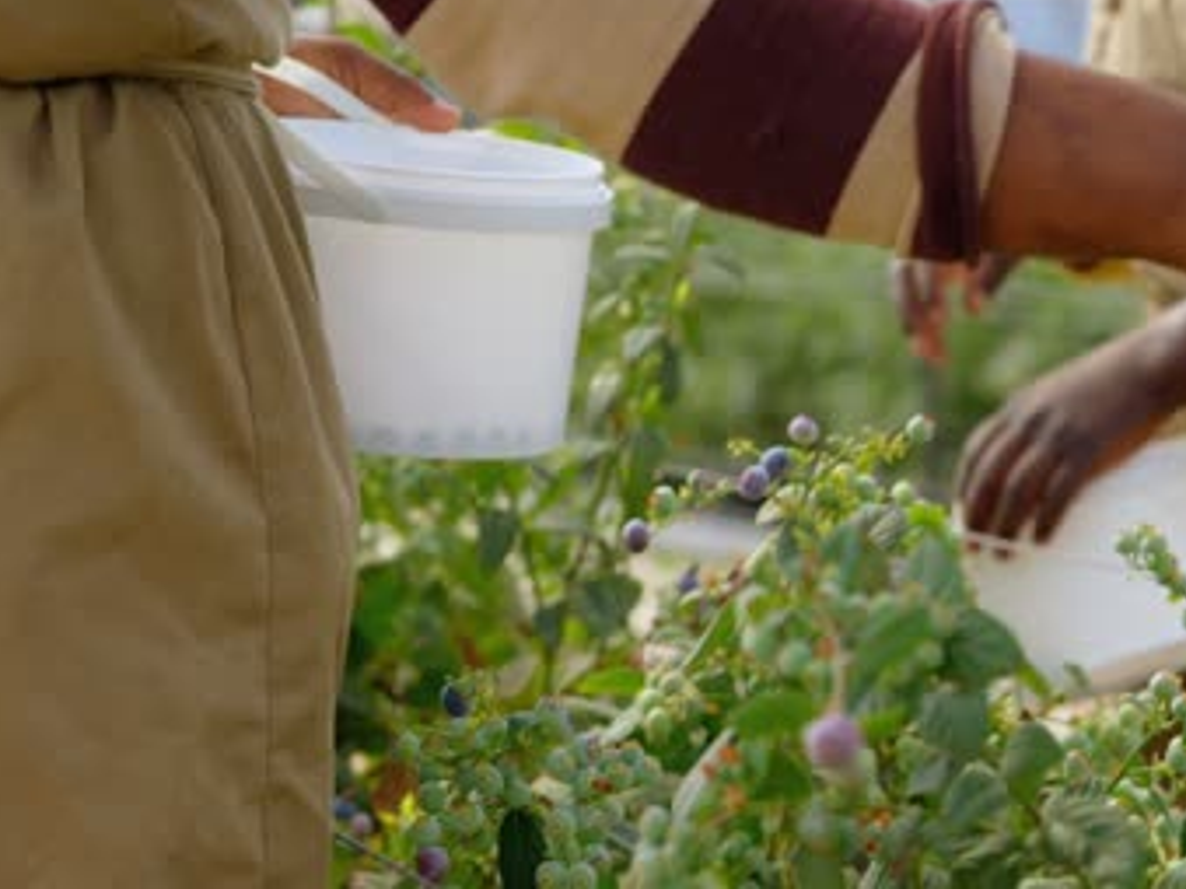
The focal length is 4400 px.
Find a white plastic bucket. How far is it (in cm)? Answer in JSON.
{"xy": [446, 281], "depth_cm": 211.3}
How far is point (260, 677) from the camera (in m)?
1.908
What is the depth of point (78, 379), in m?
1.867
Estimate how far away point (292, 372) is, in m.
1.927
